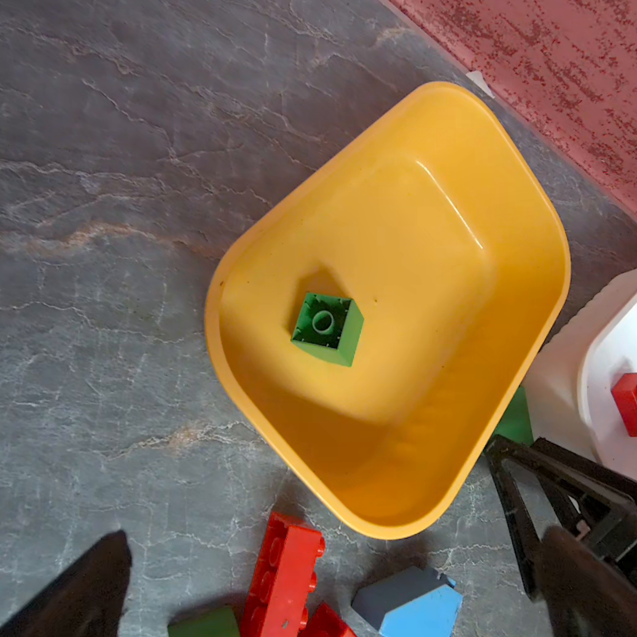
Where in the image can you see a yellow tub? Not visible? Then just say can't see it.
Answer: x=418, y=206
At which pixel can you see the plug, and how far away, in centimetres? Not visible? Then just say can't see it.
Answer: can't see it
